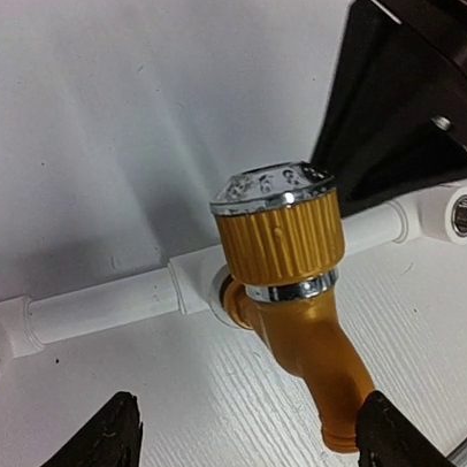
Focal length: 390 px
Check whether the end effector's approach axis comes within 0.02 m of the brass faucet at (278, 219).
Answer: no
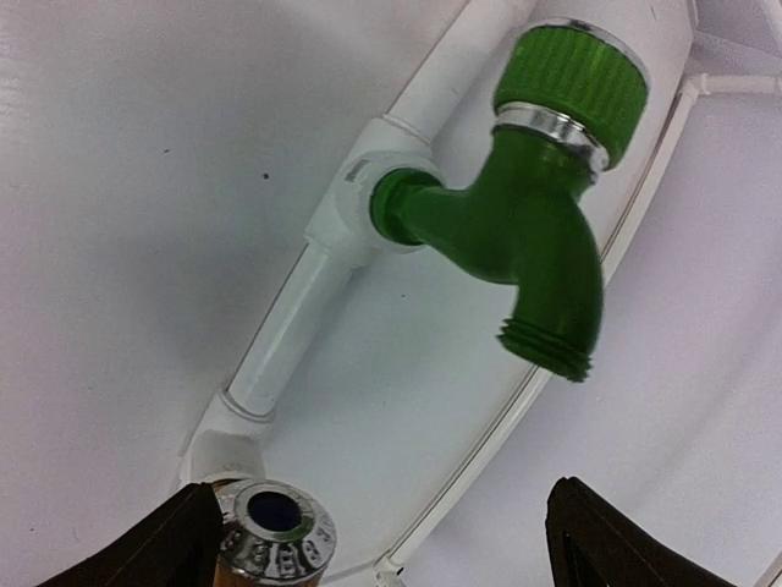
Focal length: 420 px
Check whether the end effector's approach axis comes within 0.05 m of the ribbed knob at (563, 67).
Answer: no
